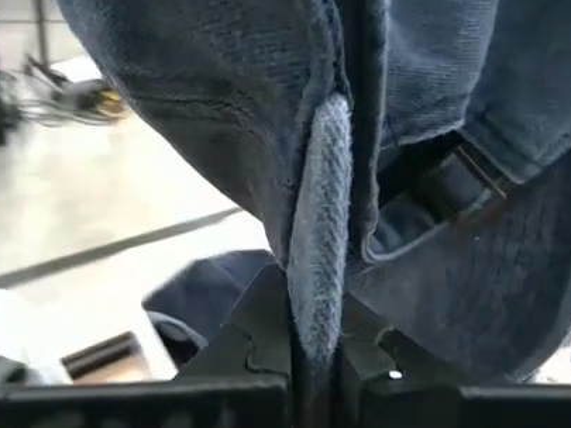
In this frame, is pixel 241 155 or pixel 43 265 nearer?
pixel 241 155

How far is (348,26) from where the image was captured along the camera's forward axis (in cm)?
8.1

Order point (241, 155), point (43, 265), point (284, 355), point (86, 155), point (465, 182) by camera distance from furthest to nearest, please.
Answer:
point (86, 155)
point (43, 265)
point (465, 182)
point (241, 155)
point (284, 355)

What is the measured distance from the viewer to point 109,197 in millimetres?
2326

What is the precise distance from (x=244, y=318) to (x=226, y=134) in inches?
1.71

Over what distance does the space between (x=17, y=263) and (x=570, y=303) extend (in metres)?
2.045

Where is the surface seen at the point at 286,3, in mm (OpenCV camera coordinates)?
(0, -36, 78)

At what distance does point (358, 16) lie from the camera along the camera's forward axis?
80 millimetres

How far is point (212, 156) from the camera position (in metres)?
0.108

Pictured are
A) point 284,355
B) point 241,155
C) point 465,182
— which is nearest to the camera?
point 284,355

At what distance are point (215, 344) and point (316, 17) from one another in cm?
5.5

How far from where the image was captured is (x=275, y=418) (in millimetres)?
37

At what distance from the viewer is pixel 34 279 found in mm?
1748

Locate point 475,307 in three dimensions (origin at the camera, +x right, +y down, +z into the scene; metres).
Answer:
(0.066, 0.033, 0.163)

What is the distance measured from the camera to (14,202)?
213.6 cm

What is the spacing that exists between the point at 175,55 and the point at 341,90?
0.039m

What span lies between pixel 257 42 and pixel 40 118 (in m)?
3.291

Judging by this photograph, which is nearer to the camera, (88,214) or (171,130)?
(171,130)

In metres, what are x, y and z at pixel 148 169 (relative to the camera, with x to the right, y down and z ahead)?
(-0.806, -0.261, 2.636)

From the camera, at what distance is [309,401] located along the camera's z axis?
0.074 meters

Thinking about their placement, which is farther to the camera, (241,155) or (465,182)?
(465,182)

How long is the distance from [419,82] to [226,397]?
0.093 meters

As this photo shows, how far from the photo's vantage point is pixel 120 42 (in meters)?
0.098
